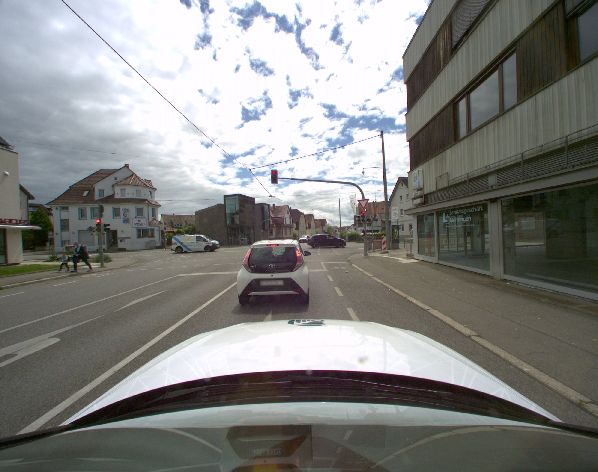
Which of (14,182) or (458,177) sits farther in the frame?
(14,182)

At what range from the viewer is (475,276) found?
695cm

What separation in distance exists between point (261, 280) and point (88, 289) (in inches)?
283

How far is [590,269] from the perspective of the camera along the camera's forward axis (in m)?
6.46

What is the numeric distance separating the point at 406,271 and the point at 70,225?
4659cm

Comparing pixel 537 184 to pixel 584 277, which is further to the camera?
pixel 584 277

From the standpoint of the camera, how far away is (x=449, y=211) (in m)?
8.62

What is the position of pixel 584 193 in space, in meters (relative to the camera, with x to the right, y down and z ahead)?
(10.20, -1.47, 8.11)

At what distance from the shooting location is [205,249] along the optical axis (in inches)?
990

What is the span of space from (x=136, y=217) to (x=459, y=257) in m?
42.0

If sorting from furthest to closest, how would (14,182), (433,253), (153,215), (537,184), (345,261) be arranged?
(153,215) → (14,182) → (345,261) → (433,253) → (537,184)

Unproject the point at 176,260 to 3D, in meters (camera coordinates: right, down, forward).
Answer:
(-10.34, 2.07, 18.22)

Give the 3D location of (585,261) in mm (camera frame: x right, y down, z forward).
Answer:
(9602, 912, 7606)

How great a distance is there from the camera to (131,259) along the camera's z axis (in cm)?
1999

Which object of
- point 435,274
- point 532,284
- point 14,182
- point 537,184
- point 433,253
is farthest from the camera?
point 14,182

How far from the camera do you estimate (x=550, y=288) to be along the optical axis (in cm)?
509

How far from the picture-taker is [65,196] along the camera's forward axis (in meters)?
34.3

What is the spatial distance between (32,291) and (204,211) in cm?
4311

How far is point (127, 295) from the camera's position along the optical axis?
6512 millimetres

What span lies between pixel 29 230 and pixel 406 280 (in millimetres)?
24133

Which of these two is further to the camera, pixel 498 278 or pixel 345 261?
pixel 345 261

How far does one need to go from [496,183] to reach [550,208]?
530 cm

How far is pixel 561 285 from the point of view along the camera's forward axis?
485 cm
